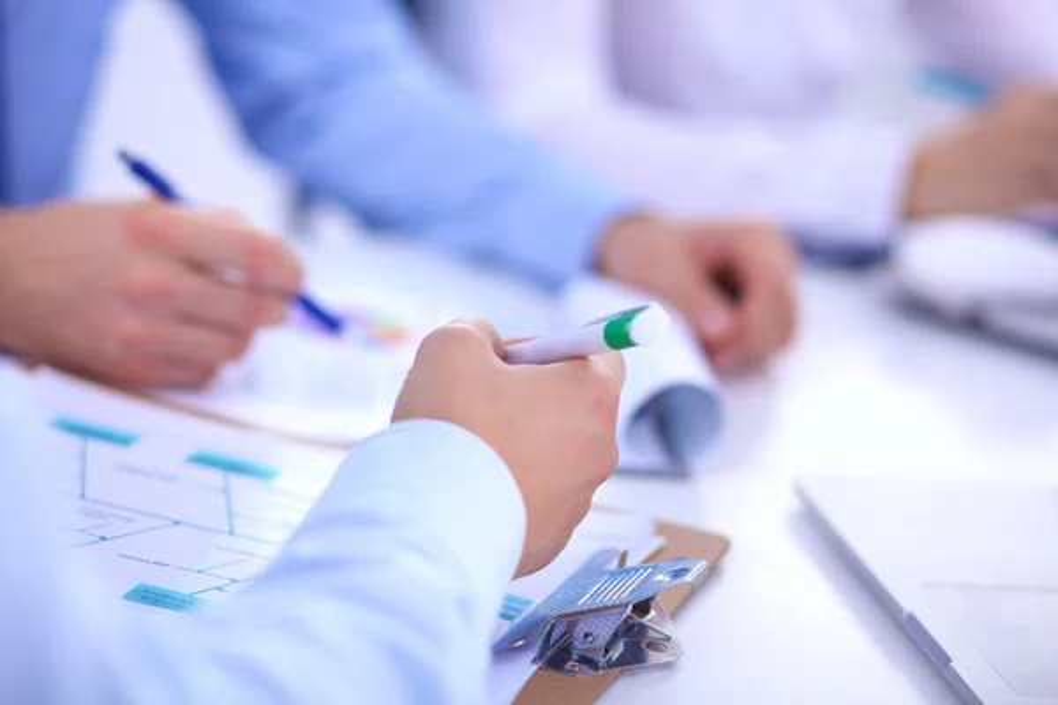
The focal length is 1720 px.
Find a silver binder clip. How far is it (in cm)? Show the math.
Location: (607, 617)
Endpoints: (496, 651), (707, 571)
Size in the image = √((707 − 496)² + (651 − 571)²) = 226 px
Physical size ≈ 9.1 cm
Distance from the camera = focal length × physical size ÷ size in the image = 1720 × 9.1 ÷ 226 = 69.3 cm
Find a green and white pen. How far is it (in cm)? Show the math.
Location: (595, 337)
Endpoints: (506, 360), (669, 318)
Size in the image = √((669 − 506)² + (360 − 318)²) = 168 px
Physical size ≈ 6.8 cm
Distance from the camera = focal length × physical size ÷ size in the image = 1720 × 6.8 ÷ 168 = 69.6 cm
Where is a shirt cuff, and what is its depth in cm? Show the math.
Location: (438, 497)
Endpoints: (353, 448), (522, 545)
Size in the image = √((522 − 353)² + (545 − 448)²) = 195 px
Physical size ≈ 7.3 cm
Distance from the camera = focal length × physical size ÷ size in the image = 1720 × 7.3 ÷ 195 = 64.4 cm
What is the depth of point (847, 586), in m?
0.781
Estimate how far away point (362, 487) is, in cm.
64.4
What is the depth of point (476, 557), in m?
0.635
